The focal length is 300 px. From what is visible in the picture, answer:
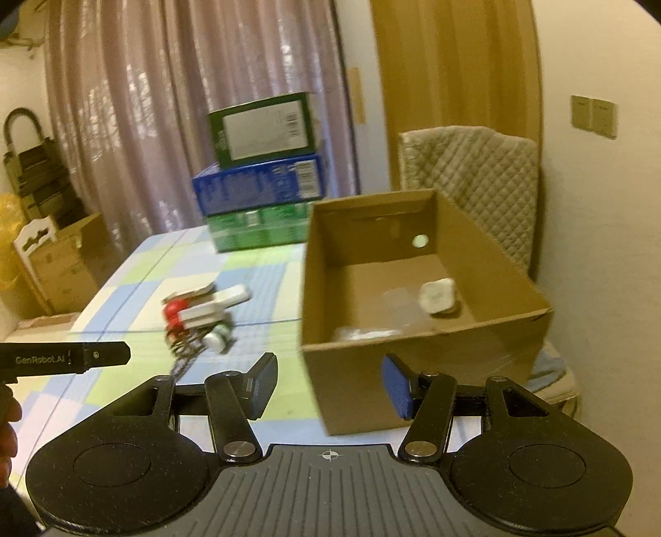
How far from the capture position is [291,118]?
20.17 inches

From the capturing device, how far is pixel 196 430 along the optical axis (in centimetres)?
29.9

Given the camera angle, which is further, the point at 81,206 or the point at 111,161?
the point at 81,206

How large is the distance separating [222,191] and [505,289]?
545 mm

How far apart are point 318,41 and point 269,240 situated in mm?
1234

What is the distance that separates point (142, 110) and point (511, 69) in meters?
1.715

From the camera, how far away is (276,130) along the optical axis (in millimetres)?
525

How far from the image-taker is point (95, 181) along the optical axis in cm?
145.9

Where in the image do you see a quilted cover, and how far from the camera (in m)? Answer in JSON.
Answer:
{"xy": [471, 182], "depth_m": 0.727}

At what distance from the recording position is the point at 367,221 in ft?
1.667

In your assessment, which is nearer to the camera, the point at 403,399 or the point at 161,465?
the point at 161,465

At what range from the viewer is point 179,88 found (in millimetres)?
1200

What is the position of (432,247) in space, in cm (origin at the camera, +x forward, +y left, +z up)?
(54.2, -18.6, 6.8)

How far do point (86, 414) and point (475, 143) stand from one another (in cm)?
99.1

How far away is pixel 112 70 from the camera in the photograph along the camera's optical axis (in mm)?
1085

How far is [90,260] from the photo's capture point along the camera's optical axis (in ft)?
3.417

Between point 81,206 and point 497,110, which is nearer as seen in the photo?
point 497,110

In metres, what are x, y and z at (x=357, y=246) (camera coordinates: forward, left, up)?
(0.535, -0.047, 0.067)
